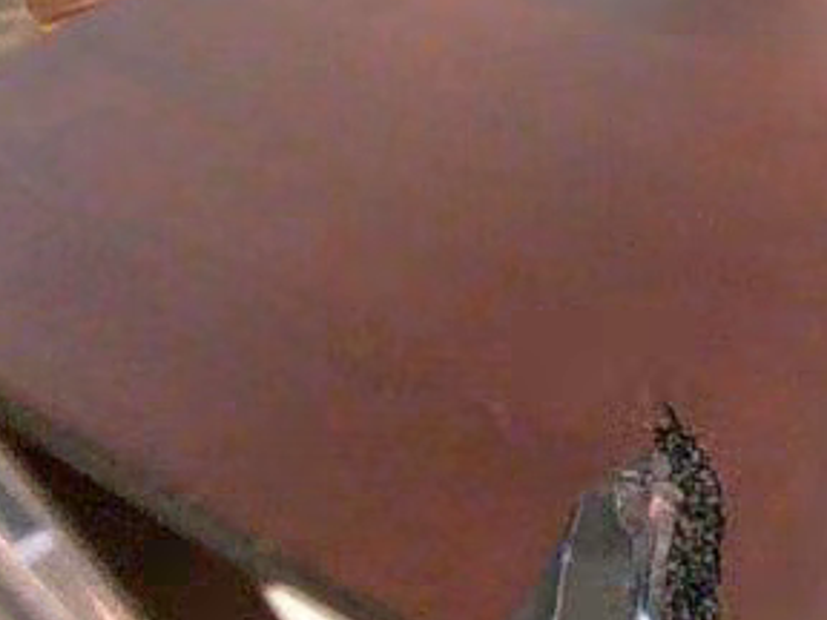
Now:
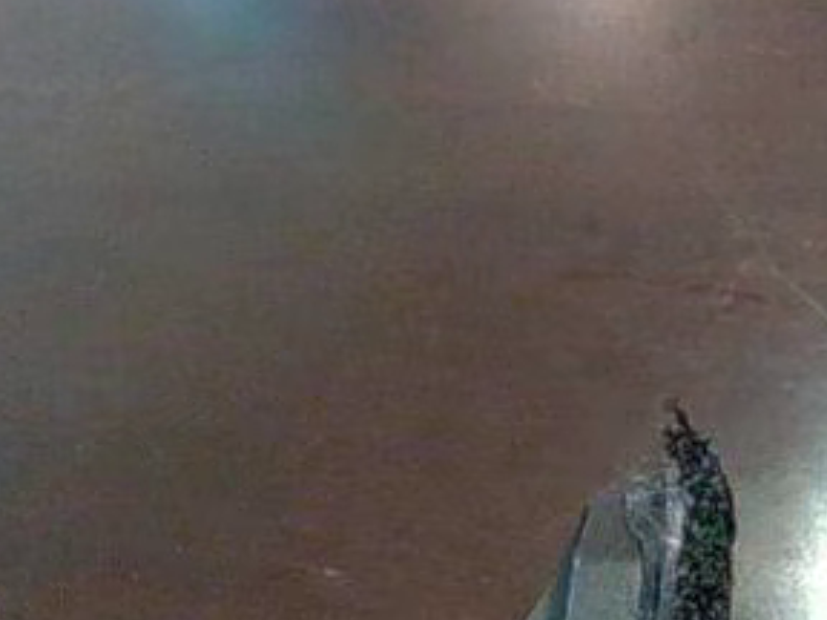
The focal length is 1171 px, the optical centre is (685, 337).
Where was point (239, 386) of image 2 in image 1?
out of view
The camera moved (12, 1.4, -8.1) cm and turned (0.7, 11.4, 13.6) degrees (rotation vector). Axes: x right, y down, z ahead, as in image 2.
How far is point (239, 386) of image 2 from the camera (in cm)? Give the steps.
Same point in image 1: out of view, so can't triangulate
Depth by eye: about 25.1 cm
